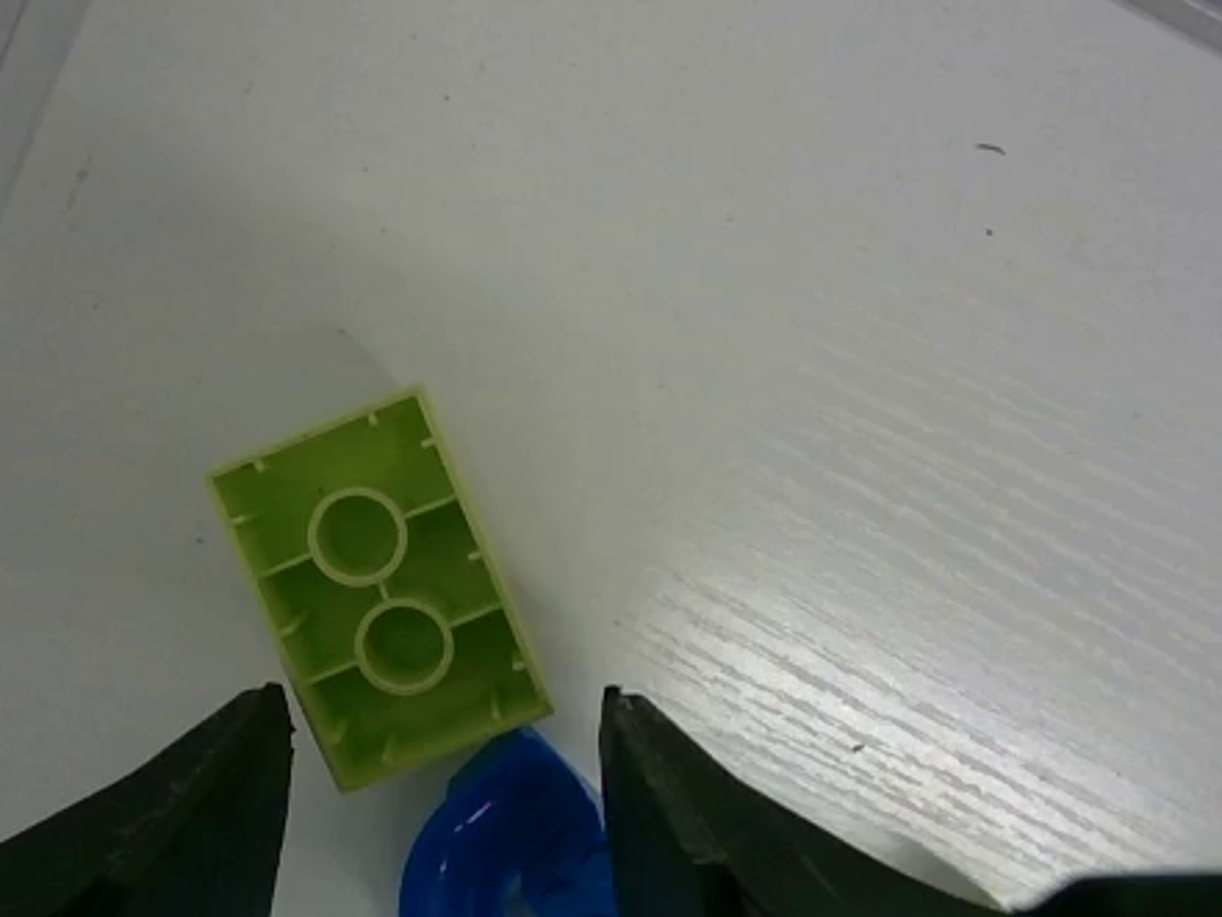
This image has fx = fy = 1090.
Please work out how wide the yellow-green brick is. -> I'd put it at 0.030 meters.
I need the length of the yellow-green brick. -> It measures roughly 0.047 meters.
